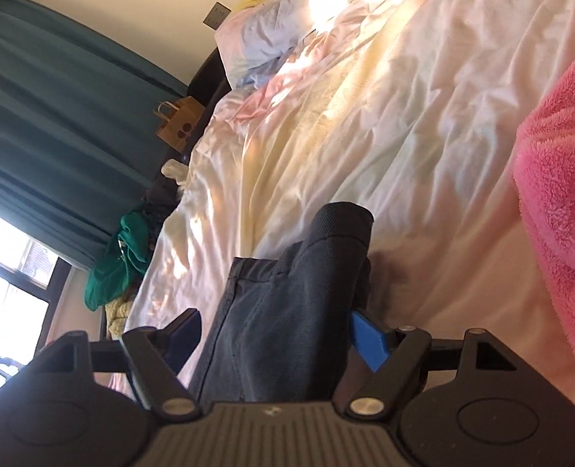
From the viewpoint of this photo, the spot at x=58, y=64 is 53.9 in away.
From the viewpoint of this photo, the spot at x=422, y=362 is 3.0 in away.
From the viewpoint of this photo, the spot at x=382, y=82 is 12.7 in away.
